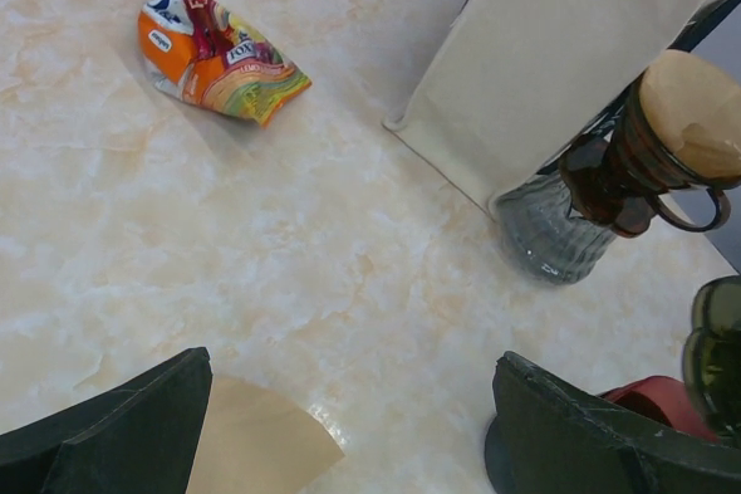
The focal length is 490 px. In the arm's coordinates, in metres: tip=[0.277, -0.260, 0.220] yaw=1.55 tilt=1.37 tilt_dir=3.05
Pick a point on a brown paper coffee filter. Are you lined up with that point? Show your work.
Brown paper coffee filter: pixel (688, 96)
Where the gripper would land if it went straight down: (252, 463)
Offset right in the image ≈ 0.239 m
Offset up in the image ≈ 0.218 m
Image right, in the arm's axes = (cos(yaw), sin(yaw)) = (cos(1.55), sin(1.55)) = (0.021, 1.000)
Image up, in the arm's axes = (-sin(yaw), cos(yaw)) = (-1.000, 0.021)
Move = offset right × image right + offset up × image up = 0.239 × (0.021, 1.000) + 0.218 × (-1.000, 0.021) = (-0.213, 0.244) m
Goal = tip + move = (0.277, -0.260) + (-0.213, 0.244) = (0.064, -0.016) m
Length of the move = √((-0.213)² + 0.244²) = 0.324 m
Lined up (within 0.02 m)? 0.324 ≥ 0.02, so no
